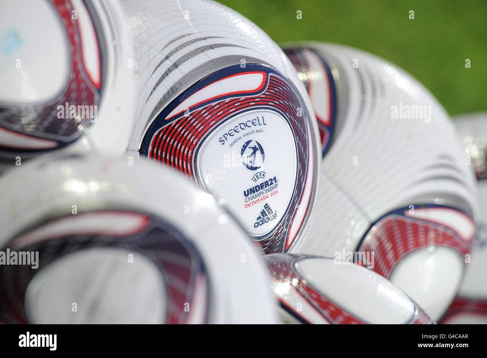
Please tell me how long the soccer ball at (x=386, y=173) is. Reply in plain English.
About 198 mm.
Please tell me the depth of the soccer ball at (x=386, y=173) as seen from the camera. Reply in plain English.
575 mm from the camera.
